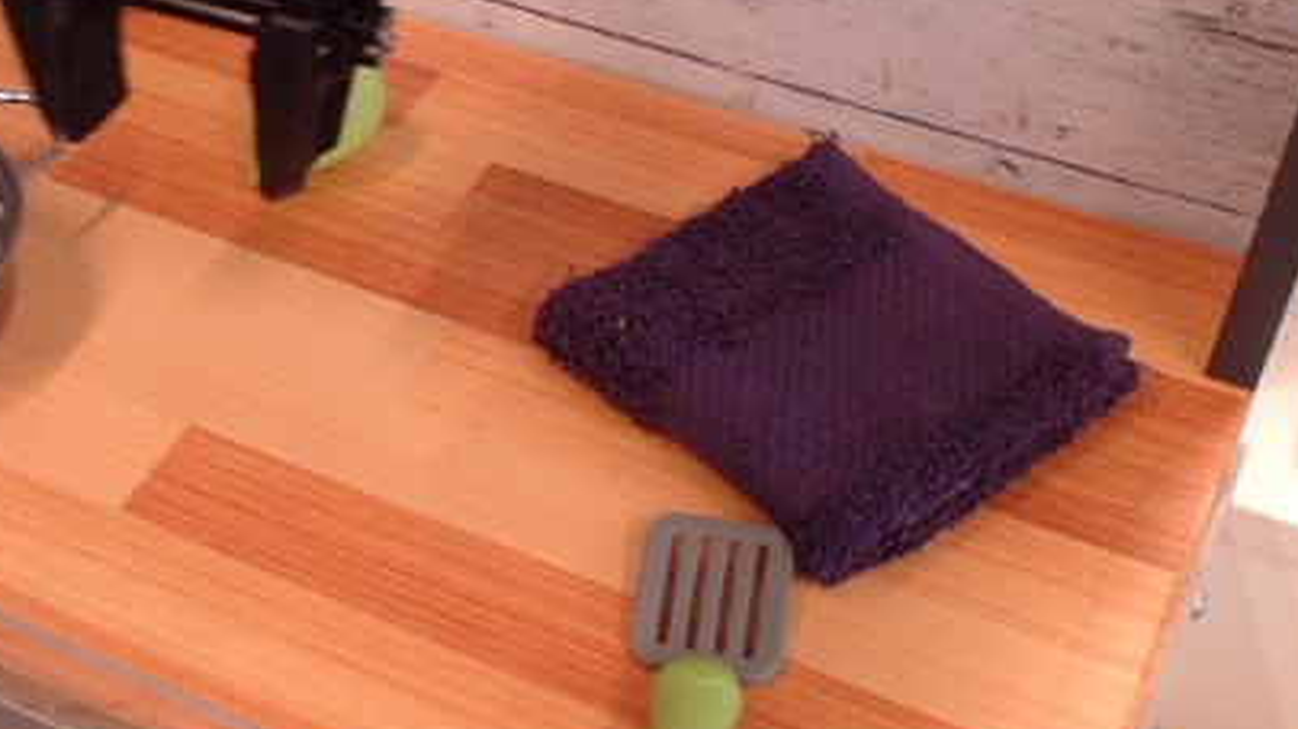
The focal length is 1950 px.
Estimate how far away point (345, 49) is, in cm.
42.2
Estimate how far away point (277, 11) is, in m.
0.414
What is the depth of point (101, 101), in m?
0.471
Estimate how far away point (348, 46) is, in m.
0.421
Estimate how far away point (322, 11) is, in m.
0.413
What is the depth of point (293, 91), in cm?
42.2
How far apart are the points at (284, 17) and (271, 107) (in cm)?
2.3
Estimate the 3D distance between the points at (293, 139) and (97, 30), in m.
0.064
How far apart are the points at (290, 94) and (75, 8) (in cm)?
6.1
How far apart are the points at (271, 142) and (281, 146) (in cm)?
0.2
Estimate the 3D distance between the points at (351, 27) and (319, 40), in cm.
0.8
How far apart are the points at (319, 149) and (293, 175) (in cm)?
2.1
